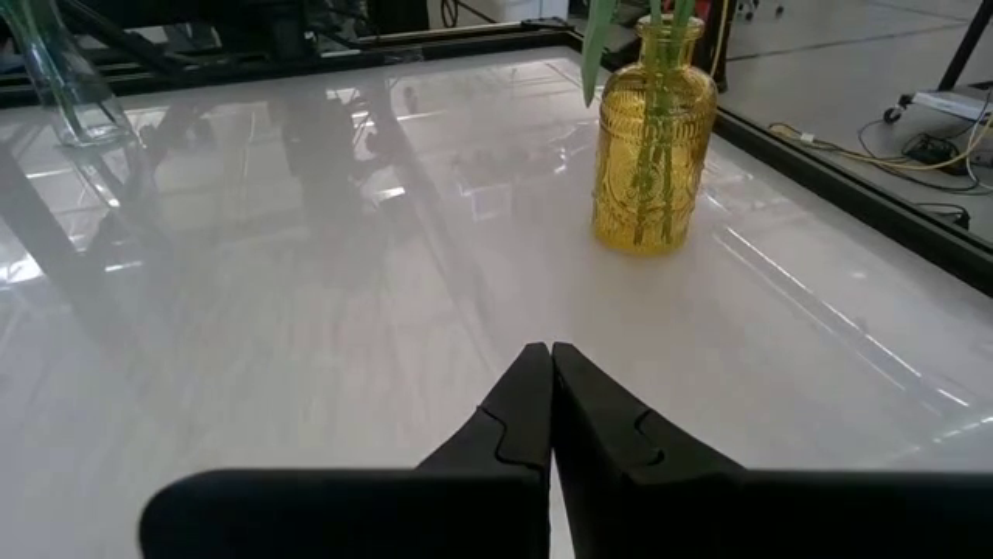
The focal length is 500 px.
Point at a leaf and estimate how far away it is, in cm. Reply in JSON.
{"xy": [591, 70], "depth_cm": 29.4}
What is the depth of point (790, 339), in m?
0.255
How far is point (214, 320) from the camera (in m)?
0.271
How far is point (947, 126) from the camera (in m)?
2.441
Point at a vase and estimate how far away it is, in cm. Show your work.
Pixel: (660, 93)
Opposite edges: (600, 131), (708, 139)
Size in pixels = √((708 − 600)² + (139 − 131)²) = 108 px
Physical size ≈ 6.1 cm
Depth = focal length × physical size ÷ size in pixels = 500 × 6.1 ÷ 108 = 28.2 cm
